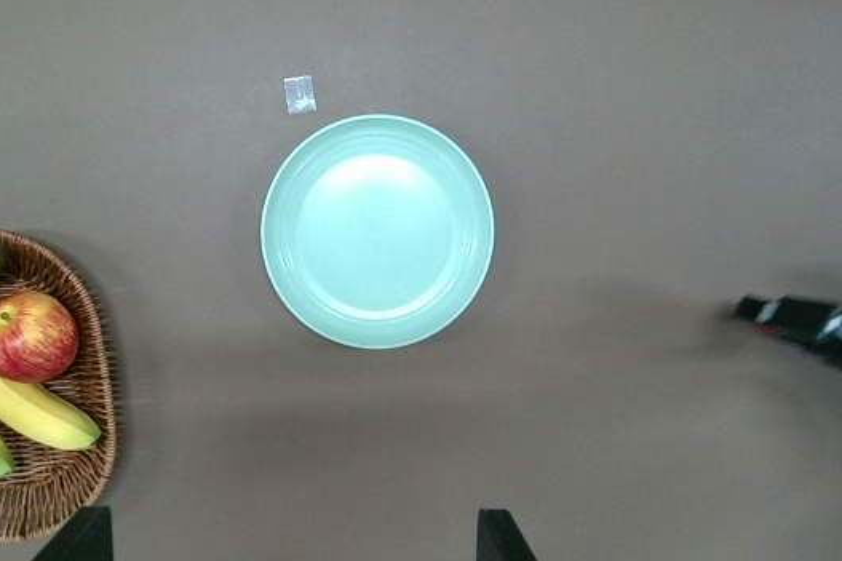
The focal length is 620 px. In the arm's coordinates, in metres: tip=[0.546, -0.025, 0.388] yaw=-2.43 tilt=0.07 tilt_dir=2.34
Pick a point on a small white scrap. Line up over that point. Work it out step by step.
Small white scrap: at (301, 98)
Going straight down, the gripper lands at: (322, 289)
Error right in the image ≈ -0.016 m
Error up in the image ≈ 0.164 m
Image right, in the arm's axes = (cos(yaw), sin(yaw)) = (cos(-2.43), sin(-2.43)) = (-0.757, -0.653)
Image up, in the arm's axes = (-sin(yaw), cos(yaw)) = (0.653, -0.757)
Move = error right × image right + error up × image up = -0.016 × (-0.757, -0.653) + 0.164 × (0.653, -0.757) = (0.119, -0.114) m
New position = tip + move = (0.546, -0.025) + (0.119, -0.114) = (0.665, -0.139) m
Length of the move = √(0.119² + (-0.114)²) = 0.165 m
Already lined up (within 0.02 m)? 0.165 ≥ 0.02, so no
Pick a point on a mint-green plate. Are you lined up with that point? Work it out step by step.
Mint-green plate: at (379, 218)
Going straight down, the gripper lands at: (322, 289)
Error right in the image ≈ 0.051 m
Error up in the image ≈ 0.060 m
Image right, in the arm's axes = (cos(yaw), sin(yaw)) = (cos(-2.43), sin(-2.43)) = (-0.757, -0.653)
Image up, in the arm's axes = (-sin(yaw), cos(yaw)) = (0.653, -0.757)
Move = error right × image right + error up × image up = 0.051 × (-0.757, -0.653) + 0.060 × (0.653, -0.757) = (0.001, -0.079) m
New position = tip + move = (0.546, -0.025) + (0.001, -0.079) = (0.547, -0.104) m
Length of the move = √(0.001² + (-0.079)²) = 0.079 m
Lined up (within 0.02 m)? 0.079 ≥ 0.02, so no
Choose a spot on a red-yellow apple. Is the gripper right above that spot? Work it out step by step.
Red-yellow apple: at (27, 333)
Going straight down, the gripper lands at: (322, 289)
Error right in the image ≈ -0.231 m
Error up in the image ≈ -0.021 m
Image right, in the arm's axes = (cos(yaw), sin(yaw)) = (cos(-2.43), sin(-2.43)) = (-0.757, -0.653)
Image up, in the arm's axes = (-sin(yaw), cos(yaw)) = (0.653, -0.757)
Move = error right × image right + error up × image up = -0.231 × (-0.757, -0.653) + (-0.021) × (0.653, -0.757) = (0.161, 0.167) m
New position = tip + move = (0.546, -0.025) + (0.161, 0.167) = (0.707, 0.142) m
Length of the move = √(0.161² + 0.167²) = 0.232 m
Lined up (within 0.02 m)? 0.232 ≥ 0.02, so no
